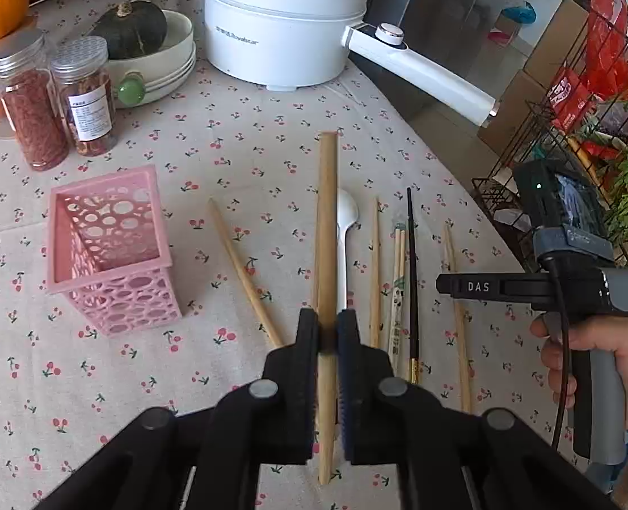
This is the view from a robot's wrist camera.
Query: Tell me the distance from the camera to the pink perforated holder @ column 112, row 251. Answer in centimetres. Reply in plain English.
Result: Depth: 24.7cm.
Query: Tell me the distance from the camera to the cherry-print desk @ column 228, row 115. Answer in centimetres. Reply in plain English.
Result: Depth: 38.3cm.
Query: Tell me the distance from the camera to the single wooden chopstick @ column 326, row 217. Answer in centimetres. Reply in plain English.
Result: Depth: 14.7cm.
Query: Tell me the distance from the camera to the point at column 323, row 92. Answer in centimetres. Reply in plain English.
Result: Depth: 44.4cm.
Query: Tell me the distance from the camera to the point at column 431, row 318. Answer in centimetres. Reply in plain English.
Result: Depth: 30.3cm.
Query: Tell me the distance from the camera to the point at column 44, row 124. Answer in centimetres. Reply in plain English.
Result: Depth: 24.8cm.
